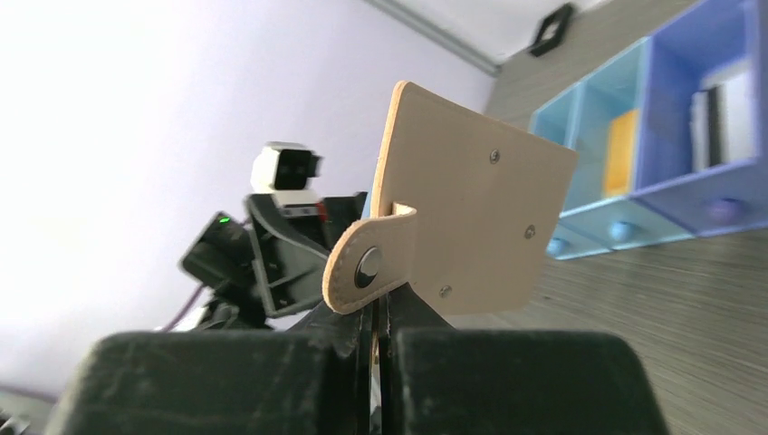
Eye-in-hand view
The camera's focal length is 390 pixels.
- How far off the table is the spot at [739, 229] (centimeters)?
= 0.0
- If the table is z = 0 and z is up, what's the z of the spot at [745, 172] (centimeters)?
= 6.9
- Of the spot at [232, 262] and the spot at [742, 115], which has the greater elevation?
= spot at [232, 262]
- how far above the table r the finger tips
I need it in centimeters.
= 25.9
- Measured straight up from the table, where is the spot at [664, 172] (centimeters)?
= 4.5
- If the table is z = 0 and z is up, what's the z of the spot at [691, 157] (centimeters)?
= 1.8
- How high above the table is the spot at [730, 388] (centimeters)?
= 0.0
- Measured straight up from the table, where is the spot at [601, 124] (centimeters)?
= 4.4
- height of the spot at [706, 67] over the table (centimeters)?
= 2.3
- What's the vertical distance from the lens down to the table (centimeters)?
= 30.0
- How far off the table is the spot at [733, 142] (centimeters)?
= 2.5
